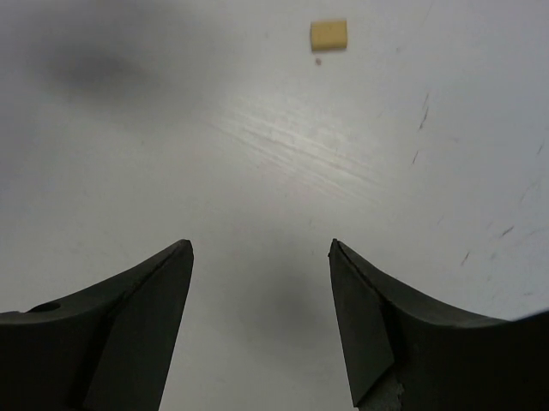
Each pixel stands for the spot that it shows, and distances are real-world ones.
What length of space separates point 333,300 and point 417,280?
81 mm

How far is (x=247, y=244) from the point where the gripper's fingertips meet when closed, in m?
0.181

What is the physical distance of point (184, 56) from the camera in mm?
326

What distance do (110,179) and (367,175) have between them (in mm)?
255

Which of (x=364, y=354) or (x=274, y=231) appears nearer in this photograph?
(x=364, y=354)

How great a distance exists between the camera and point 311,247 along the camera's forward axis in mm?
323

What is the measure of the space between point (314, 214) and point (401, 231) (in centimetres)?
8.2

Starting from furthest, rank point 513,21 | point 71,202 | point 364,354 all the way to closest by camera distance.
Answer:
point 71,202 > point 513,21 > point 364,354

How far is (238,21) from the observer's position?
1.048ft

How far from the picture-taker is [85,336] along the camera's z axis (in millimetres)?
66

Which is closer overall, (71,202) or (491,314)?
(491,314)

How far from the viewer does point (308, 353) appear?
1.075 ft

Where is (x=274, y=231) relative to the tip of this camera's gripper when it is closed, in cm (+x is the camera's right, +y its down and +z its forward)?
(0.6, 0.4, 17.6)

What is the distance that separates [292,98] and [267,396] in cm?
29.4

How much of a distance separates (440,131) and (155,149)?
27.2cm

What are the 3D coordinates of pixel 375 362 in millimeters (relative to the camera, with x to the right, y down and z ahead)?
(25, 38, 84)

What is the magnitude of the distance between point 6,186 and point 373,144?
14.93 inches

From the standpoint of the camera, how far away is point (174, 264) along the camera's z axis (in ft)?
0.403

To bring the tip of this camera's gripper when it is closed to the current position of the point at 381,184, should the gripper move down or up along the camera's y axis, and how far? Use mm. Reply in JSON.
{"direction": "up", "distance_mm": 41}

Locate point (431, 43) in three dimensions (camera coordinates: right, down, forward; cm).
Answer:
(14.3, -15.3, 30.4)

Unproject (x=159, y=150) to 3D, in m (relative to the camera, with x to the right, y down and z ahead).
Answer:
(-0.115, -0.060, 0.333)

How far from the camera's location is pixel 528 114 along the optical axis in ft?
0.981

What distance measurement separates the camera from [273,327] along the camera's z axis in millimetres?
330

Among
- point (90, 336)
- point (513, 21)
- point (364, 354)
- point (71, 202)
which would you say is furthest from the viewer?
point (71, 202)

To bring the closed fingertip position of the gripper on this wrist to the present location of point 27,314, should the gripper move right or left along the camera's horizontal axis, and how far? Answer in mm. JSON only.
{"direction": "left", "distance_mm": 45}

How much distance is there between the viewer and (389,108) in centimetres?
31.0
